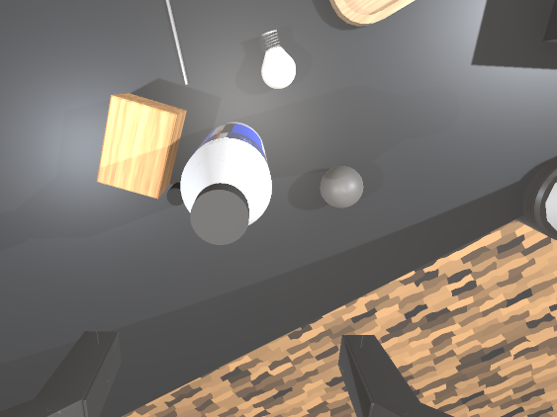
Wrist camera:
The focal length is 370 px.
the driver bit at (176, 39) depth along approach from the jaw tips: 28 centimetres
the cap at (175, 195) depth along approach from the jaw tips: 26 centimetres
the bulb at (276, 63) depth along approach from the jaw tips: 25 centimetres
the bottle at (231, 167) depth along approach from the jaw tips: 13 centimetres
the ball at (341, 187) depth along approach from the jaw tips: 24 centimetres
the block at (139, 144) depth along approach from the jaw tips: 23 centimetres
